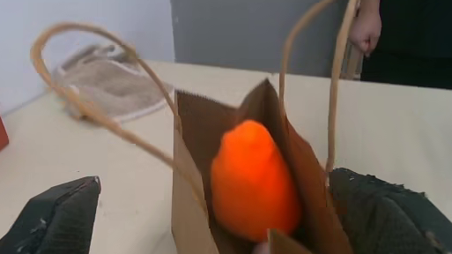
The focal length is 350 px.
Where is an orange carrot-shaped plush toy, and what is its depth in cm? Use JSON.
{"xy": [254, 182], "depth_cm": 19.2}
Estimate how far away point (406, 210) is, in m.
0.07
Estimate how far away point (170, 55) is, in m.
1.03
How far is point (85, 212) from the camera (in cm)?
8.6
